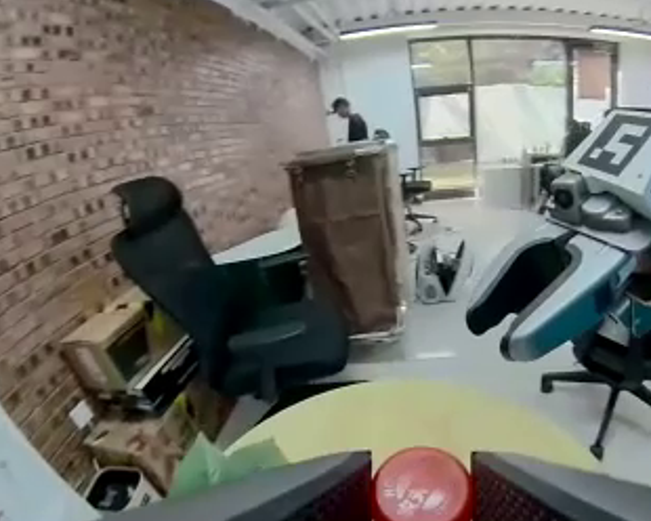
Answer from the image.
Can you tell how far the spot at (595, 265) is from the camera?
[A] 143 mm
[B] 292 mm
A
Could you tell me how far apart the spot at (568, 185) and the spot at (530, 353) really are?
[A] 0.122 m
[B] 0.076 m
A
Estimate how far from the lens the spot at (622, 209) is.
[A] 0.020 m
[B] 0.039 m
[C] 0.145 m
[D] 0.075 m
C
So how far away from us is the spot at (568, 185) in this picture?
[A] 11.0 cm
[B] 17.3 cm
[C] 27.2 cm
B
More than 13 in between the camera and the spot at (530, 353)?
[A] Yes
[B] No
B
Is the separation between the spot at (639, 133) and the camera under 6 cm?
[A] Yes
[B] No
B
